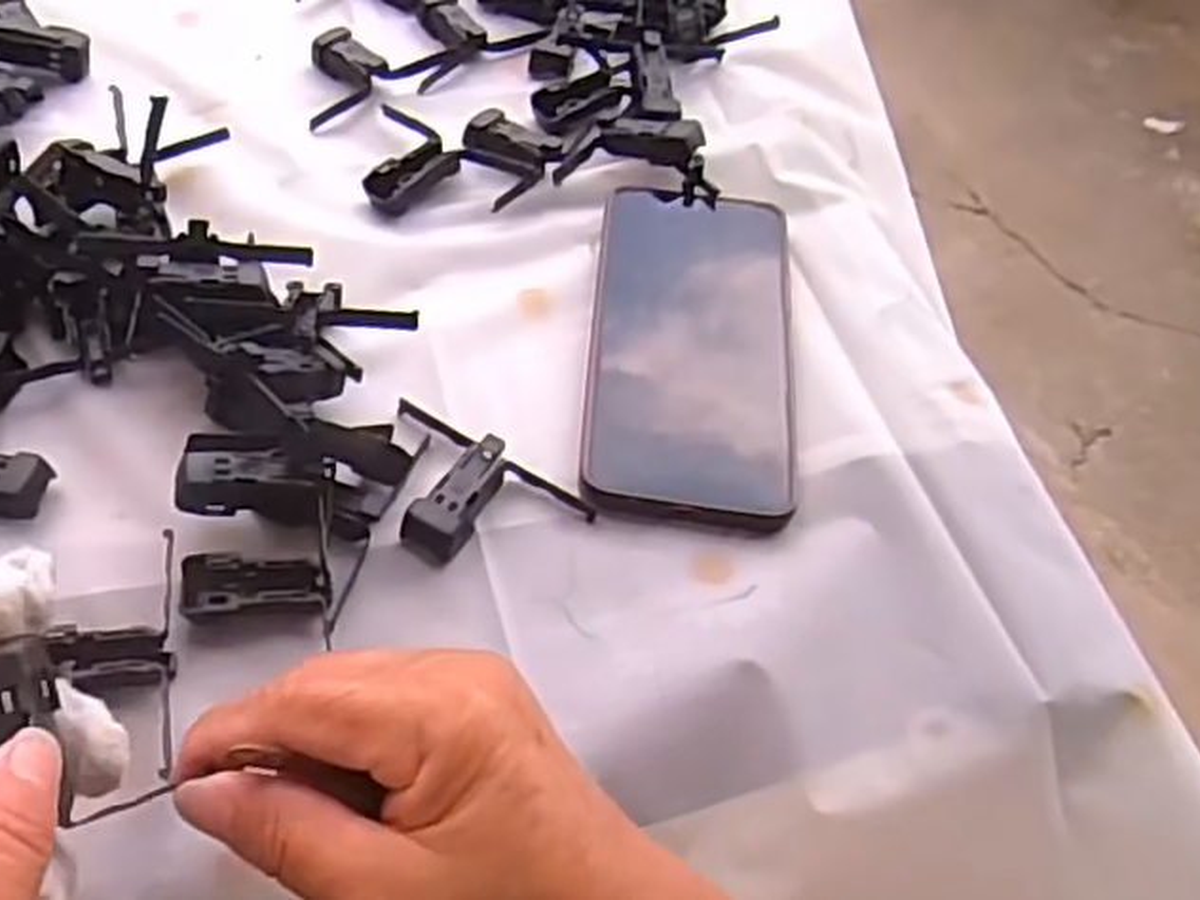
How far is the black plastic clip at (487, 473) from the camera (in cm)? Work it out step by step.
Opposite edges: (400, 399), (594, 520)
Physical span across the line of sight ≈ 8.1 cm
Span in pixels = √((594 - 400)² + (520 - 399)²) = 229 px
Focal length ≈ 1120 px
Depth = focal length · physical span / span in pixels = 1120 · 8.1 / 229 = 39.6 cm
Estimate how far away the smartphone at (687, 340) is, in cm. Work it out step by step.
Opposite edges: (719, 199), (693, 521)
Physical span across the line of sight ≈ 12.9 cm
Span in pixels = √((719 - 693)² + (521 - 199)²) = 323 px
Depth = focal length · physical span / span in pixels = 1120 · 12.9 / 323 = 44.7 cm
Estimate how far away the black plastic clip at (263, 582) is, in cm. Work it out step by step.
Opposite edges: (180, 588), (326, 578)
Physical span across the line of sight ≈ 4.8 cm
Span in pixels = √((326 - 180)² + (588 - 578)²) = 146 px
Depth = focal length · physical span / span in pixels = 1120 · 4.8 / 146 = 36.8 cm
